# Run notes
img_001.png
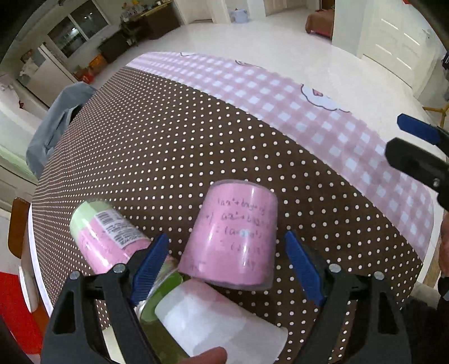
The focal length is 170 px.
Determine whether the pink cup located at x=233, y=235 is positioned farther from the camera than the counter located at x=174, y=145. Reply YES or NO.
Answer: NO
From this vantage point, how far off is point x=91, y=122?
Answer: It's roughly 11.9 inches from the lens.
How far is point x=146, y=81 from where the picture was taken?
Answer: Maybe 11.2 inches.
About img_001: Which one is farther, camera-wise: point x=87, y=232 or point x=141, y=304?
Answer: Point x=87, y=232 is further.
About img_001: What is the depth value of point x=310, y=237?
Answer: Around 5.5 inches.
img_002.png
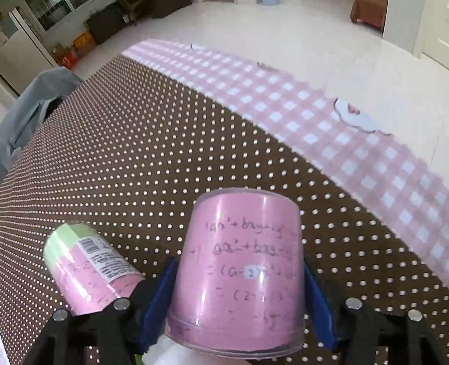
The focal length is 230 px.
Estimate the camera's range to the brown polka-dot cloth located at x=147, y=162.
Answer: It's about 9.8 inches away.
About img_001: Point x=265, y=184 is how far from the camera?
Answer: Approximately 6.4 inches.
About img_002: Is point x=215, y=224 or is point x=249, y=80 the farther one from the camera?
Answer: Point x=249, y=80 is farther.
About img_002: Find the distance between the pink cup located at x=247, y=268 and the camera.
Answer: The depth is 3.1 inches.
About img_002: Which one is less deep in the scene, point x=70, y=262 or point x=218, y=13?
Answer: The closer one is point x=70, y=262.
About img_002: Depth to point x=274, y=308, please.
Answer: The depth is 3.0 inches.
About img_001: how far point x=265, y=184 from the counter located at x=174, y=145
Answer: I'd say 4.7 inches.
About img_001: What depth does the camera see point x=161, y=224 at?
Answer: Roughly 6.9 inches from the viewpoint.
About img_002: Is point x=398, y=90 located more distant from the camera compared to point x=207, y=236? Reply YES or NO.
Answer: YES
